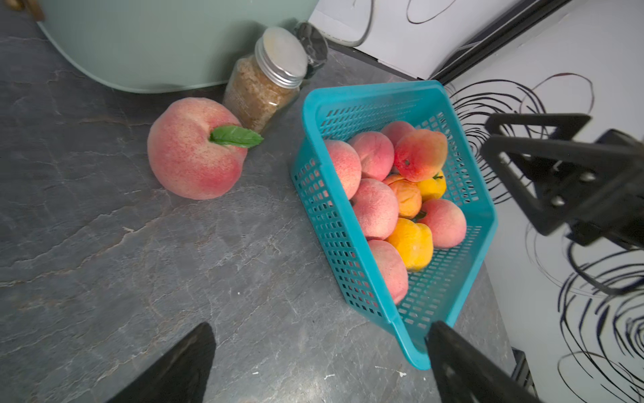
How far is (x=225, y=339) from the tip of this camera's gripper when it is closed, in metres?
0.16

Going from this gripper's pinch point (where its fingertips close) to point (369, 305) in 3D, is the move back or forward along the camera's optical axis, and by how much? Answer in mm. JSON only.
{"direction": "forward", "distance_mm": 146}

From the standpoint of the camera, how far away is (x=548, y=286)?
0.53 metres

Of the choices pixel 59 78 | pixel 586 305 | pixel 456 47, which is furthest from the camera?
pixel 456 47

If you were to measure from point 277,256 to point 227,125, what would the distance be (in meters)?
0.14

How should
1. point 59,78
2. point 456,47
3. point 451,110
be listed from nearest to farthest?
1. point 59,78
2. point 451,110
3. point 456,47

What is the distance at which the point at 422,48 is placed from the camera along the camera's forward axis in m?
0.58

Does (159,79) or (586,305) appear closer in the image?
(159,79)

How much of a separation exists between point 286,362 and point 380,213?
183mm

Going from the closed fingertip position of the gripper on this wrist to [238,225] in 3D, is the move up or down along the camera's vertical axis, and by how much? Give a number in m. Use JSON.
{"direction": "up", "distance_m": 0.029}

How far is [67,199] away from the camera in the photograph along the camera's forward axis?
0.558 ft

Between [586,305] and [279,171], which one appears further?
[586,305]

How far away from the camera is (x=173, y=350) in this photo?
2.96 inches

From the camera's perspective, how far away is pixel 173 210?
8.22 inches

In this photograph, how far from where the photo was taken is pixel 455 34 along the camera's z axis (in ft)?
1.89

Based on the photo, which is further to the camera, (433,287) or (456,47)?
(456,47)

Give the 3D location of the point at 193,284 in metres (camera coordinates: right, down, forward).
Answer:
(-0.115, 0.069, 0.204)

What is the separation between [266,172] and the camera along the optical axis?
0.28m

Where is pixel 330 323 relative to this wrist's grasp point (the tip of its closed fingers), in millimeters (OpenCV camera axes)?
(13, 88, 182)

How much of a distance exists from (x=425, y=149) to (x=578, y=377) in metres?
0.66

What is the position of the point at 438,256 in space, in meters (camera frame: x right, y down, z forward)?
(0.184, 0.075, 0.348)

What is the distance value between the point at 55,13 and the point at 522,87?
0.79 meters

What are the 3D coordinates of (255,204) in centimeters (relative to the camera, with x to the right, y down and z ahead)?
(-7.3, 0.1, 25.7)

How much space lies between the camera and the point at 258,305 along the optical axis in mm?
233

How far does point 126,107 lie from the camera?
20.6cm

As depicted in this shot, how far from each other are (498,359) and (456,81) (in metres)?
0.68

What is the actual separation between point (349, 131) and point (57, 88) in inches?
11.28
